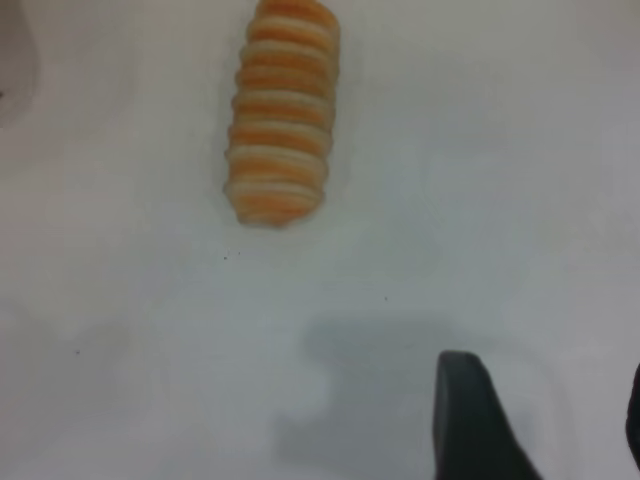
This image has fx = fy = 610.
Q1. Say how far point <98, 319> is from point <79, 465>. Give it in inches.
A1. It's about 3.4 inches.

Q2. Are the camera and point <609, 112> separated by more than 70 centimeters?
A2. no

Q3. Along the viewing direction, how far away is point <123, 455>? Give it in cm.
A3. Somewhere near 36.3 centimeters.

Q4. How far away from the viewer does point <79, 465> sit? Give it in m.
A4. The camera is 0.361 meters from point <79, 465>.

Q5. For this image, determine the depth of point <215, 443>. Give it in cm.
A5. Around 36.8 centimeters.

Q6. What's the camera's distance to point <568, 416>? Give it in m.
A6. Its depth is about 0.385 meters.

